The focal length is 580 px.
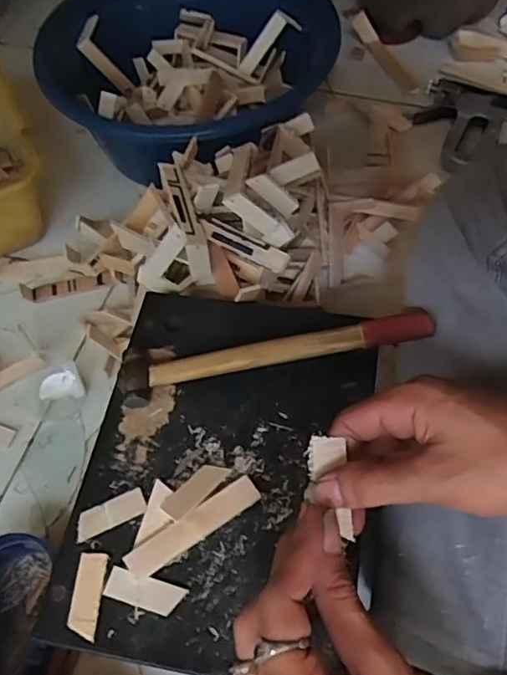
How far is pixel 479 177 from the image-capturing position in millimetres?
421

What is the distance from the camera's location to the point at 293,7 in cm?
71.7

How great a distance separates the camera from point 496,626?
0.371 meters

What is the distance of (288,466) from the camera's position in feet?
1.368

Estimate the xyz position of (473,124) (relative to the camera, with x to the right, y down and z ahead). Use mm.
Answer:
(288, -279, 760)

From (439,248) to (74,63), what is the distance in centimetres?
53.7

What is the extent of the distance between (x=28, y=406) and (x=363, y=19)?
0.691 meters

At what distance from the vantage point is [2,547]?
49.6 centimetres

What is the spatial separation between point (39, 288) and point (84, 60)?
1.005 ft

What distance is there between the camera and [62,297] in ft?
2.163

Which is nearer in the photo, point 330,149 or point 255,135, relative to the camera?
point 255,135

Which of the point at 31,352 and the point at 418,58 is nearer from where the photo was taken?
the point at 31,352

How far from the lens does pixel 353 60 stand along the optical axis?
85.3cm

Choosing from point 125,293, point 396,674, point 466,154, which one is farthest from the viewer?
point 466,154

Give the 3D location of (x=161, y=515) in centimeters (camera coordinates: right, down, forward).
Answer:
(-6.3, 12.1, 39.1)

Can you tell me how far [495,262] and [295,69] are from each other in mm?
474

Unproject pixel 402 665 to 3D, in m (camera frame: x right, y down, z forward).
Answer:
(0.063, 0.140, 0.243)

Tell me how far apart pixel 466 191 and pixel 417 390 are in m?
0.202

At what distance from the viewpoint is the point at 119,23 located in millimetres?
753

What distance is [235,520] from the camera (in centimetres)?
39.9

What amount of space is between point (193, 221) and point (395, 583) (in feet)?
1.087

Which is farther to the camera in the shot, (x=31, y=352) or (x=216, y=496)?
(x=31, y=352)

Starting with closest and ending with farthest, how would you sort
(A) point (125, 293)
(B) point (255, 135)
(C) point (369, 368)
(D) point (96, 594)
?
(D) point (96, 594) < (C) point (369, 368) < (B) point (255, 135) < (A) point (125, 293)
